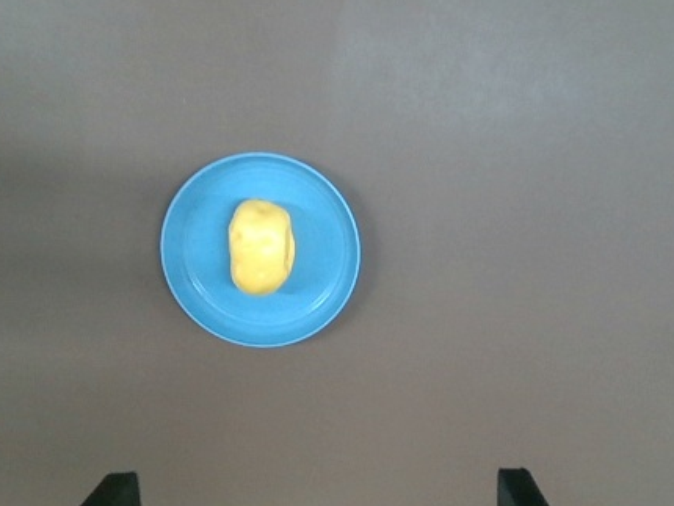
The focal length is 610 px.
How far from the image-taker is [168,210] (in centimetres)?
60.6

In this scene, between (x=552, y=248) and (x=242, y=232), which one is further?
(x=552, y=248)

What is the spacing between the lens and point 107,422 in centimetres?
68.4

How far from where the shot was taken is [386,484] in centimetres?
68.9

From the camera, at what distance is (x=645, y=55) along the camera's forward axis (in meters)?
0.58

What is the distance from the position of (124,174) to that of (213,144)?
9.7 centimetres

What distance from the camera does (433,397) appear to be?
66.4 cm

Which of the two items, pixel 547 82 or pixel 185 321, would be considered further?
pixel 185 321

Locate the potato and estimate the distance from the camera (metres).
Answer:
(262, 248), 0.575 metres

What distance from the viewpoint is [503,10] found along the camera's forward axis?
0.57 metres

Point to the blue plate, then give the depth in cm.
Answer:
(325,281), 62.8 cm

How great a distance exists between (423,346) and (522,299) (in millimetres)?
116

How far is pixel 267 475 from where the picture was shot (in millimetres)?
691

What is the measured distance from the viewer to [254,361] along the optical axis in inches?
26.03

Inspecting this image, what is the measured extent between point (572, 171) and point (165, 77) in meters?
0.42

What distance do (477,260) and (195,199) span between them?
295 millimetres

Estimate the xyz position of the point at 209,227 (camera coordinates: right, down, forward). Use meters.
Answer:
(-0.129, -0.025, 0.622)

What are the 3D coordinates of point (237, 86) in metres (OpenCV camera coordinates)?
(-0.097, -0.163, 0.600)
